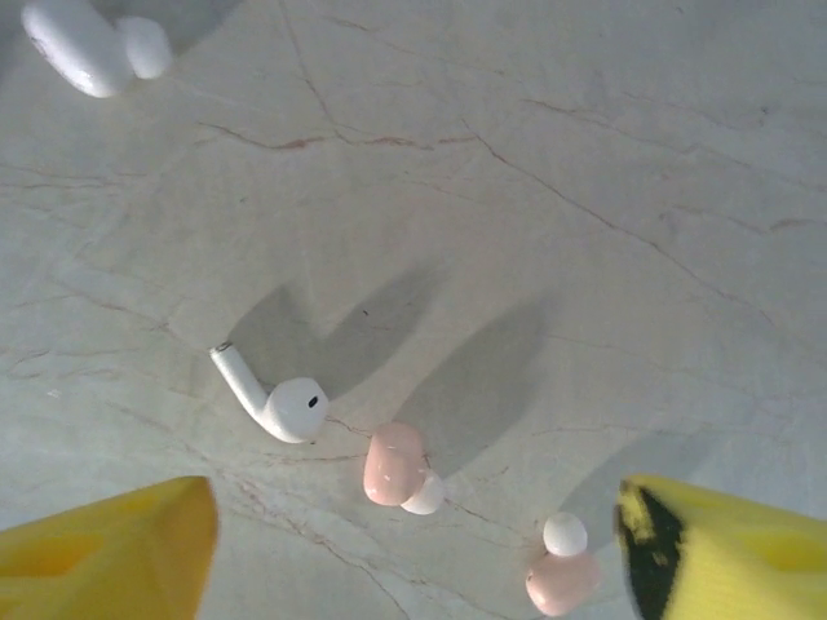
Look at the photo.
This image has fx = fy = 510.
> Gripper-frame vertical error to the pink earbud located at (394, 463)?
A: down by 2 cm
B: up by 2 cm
A
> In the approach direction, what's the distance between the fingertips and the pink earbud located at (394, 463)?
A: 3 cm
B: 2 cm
A
